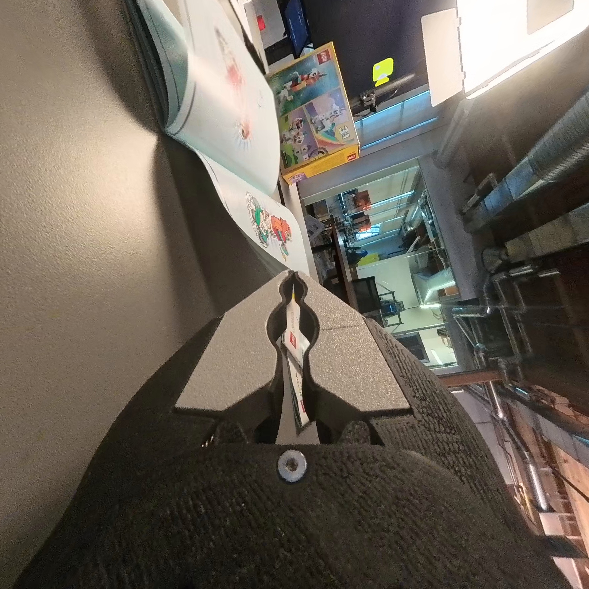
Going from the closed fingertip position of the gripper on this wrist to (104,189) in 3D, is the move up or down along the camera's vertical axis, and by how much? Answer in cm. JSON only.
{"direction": "up", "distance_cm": 3.1}

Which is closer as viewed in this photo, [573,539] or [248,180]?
[248,180]

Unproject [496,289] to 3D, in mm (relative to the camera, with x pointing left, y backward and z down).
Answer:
(-3228, -3949, -81)

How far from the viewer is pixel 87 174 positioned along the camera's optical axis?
9.9 cm

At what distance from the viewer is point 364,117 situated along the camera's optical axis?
4.205 meters

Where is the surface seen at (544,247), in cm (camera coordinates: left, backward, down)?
(-283.9, -280.7, -53.5)

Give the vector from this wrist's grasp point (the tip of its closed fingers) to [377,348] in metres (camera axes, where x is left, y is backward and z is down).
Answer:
(-0.028, 0.070, 0.032)

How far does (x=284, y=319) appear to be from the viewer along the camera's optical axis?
0.109 m

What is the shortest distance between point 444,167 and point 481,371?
12.230 ft

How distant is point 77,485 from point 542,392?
537.0 centimetres

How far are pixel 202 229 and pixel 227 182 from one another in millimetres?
40

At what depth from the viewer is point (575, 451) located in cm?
277.8

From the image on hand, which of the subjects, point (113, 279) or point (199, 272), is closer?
point (113, 279)

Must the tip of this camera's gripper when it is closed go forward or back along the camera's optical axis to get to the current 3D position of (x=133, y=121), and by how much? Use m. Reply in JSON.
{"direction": "back", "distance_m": 0.022}

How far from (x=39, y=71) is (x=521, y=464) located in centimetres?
681.4

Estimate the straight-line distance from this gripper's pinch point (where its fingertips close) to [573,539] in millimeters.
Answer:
7125

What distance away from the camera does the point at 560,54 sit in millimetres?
2429

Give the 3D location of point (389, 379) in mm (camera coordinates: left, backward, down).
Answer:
(-28, -72, 25)

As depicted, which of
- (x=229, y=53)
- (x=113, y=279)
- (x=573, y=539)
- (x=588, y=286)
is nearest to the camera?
(x=113, y=279)

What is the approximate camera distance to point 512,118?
125.90 inches

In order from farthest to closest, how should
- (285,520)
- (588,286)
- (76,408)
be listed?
(588,286), (76,408), (285,520)

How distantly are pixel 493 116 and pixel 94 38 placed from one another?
5001 mm

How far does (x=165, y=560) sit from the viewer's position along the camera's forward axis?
1.54 inches

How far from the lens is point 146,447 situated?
0.057m

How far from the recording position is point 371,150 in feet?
15.812

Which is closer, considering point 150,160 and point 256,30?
point 150,160

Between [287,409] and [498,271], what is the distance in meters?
4.960
